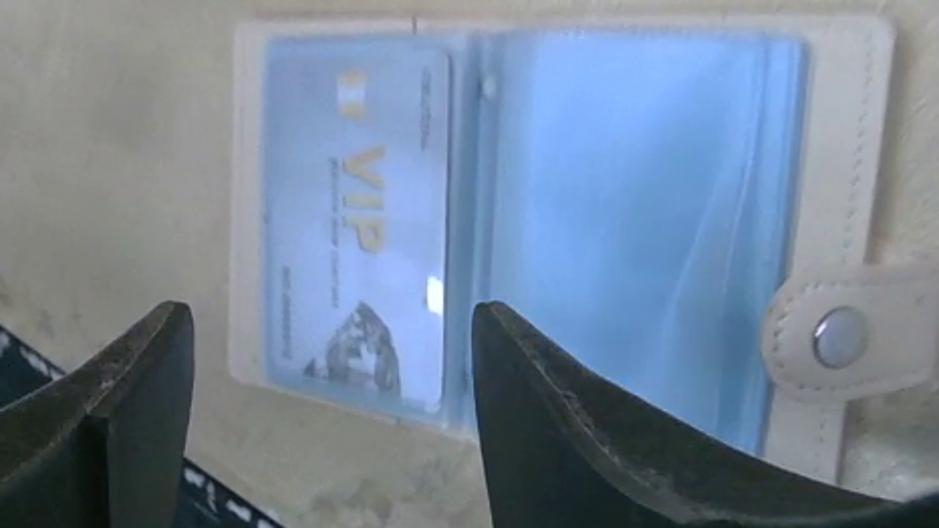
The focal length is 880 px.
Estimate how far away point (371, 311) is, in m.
0.226
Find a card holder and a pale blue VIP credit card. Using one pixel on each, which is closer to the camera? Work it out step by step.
Card holder: at (647, 176), depth ≈ 18.6 cm
Pale blue VIP credit card: at (357, 89), depth ≈ 22.4 cm
Depths: 18.6 < 22.4
Answer: card holder
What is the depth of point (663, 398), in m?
0.188
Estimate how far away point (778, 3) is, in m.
0.167
